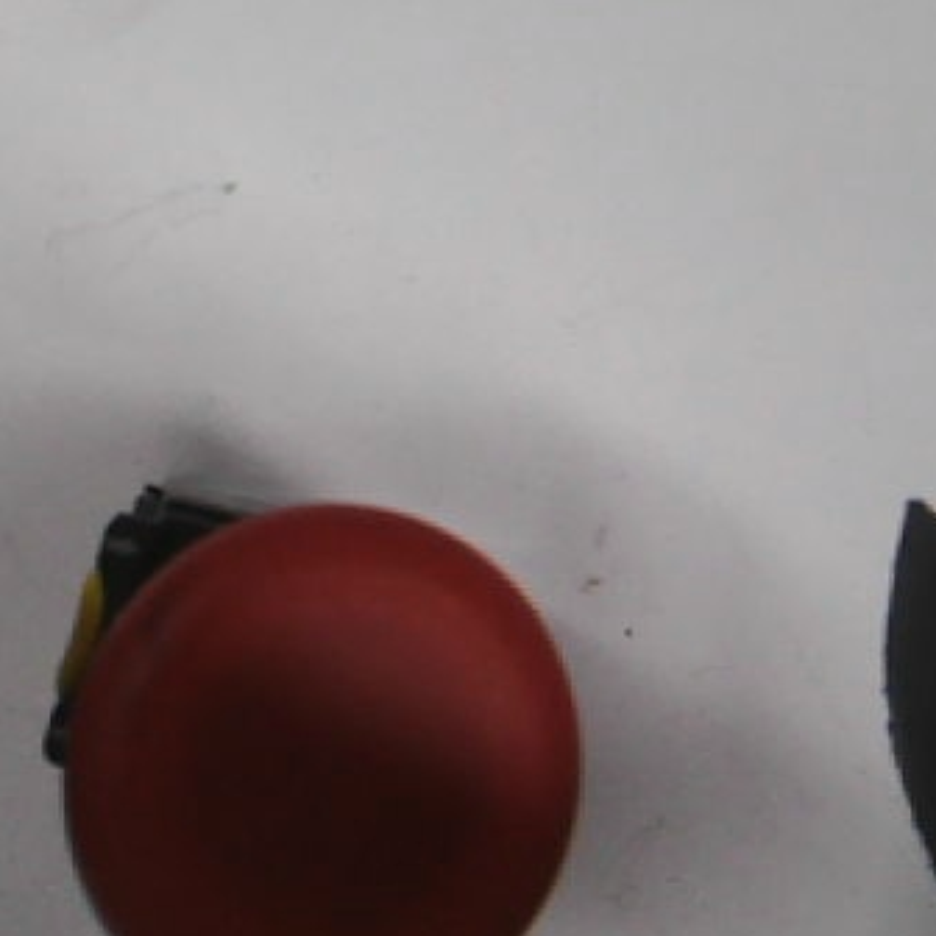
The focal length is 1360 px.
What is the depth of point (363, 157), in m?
0.184
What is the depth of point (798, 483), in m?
0.192
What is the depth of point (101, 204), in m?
0.176
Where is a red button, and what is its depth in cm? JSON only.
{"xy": [324, 747], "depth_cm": 10.1}
